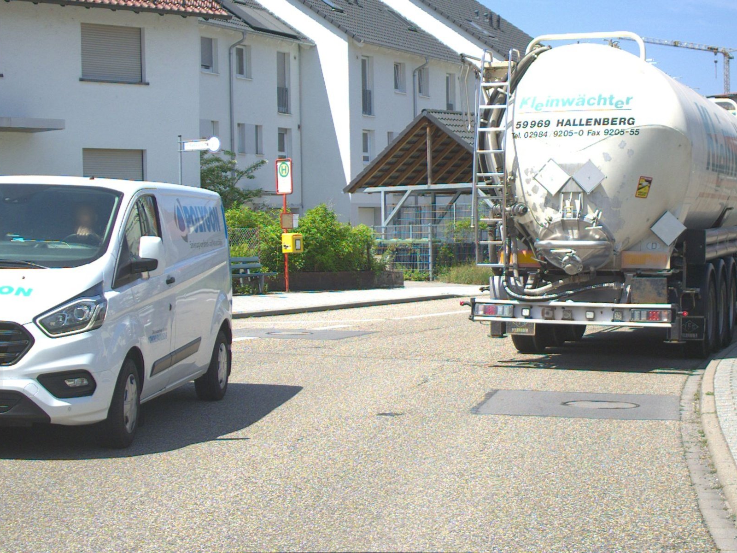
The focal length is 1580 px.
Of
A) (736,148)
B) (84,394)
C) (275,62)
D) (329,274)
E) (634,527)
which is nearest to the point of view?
(634,527)

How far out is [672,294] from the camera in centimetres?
1746

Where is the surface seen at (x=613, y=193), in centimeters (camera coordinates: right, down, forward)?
(271, -91, 1751)

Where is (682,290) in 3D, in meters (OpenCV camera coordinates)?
(3.55, 0.15, 17.86)

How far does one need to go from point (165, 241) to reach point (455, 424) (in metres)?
3.02

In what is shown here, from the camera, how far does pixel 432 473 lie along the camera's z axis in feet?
34.5

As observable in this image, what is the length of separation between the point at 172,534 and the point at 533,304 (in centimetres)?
1002

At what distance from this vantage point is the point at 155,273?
11.7 meters

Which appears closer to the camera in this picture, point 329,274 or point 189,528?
point 189,528

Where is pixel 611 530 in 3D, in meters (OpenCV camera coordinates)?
(1.31, 1.35, 8.50)

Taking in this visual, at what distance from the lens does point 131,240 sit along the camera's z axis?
1158 cm

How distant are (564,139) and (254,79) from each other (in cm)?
3768

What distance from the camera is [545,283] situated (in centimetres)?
1834

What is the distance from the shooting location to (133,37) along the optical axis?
35714 mm

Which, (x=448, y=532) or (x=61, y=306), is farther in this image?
(x=61, y=306)

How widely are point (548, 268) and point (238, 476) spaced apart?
8841 millimetres

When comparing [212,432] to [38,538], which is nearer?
[38,538]

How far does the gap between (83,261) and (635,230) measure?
8261 millimetres

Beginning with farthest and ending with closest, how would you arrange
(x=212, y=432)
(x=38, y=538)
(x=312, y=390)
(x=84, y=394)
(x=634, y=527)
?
(x=312, y=390) > (x=212, y=432) > (x=84, y=394) > (x=634, y=527) > (x=38, y=538)

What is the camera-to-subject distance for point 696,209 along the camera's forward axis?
18.5m

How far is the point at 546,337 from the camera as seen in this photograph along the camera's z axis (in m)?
20.1

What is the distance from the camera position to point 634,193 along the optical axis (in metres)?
17.5

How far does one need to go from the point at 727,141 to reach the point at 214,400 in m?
8.52
